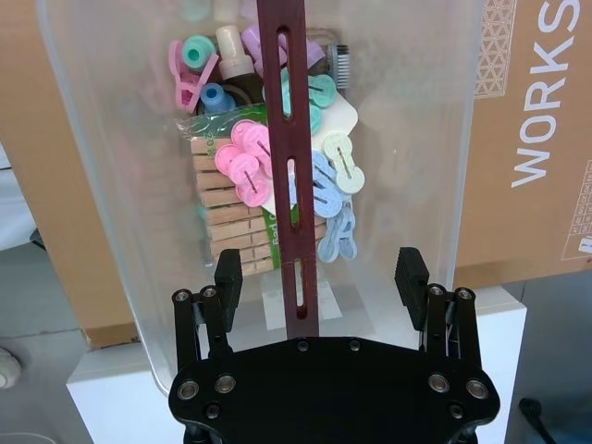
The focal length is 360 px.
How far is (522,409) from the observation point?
1.282 meters

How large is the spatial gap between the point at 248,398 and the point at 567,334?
1.466 m

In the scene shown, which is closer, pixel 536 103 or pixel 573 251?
pixel 536 103

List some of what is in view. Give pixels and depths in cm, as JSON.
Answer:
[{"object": "bar", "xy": [289, 140], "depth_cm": 16.0}]

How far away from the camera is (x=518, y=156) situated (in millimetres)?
368

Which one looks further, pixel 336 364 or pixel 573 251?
pixel 573 251

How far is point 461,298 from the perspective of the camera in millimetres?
148

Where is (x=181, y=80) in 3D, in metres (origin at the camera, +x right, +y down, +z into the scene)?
(-0.088, -0.112, 0.283)

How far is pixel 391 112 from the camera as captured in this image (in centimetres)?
33.4

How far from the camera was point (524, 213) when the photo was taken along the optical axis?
39.6 cm

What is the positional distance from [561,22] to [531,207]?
0.179 m

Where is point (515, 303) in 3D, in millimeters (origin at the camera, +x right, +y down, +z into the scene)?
(251, 92, 408)

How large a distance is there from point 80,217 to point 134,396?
0.202m

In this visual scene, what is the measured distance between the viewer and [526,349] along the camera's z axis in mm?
1204

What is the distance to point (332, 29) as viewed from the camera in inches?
11.79

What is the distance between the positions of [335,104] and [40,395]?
1239 millimetres

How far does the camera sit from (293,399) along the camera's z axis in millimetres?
106

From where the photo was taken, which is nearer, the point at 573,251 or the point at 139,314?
the point at 139,314
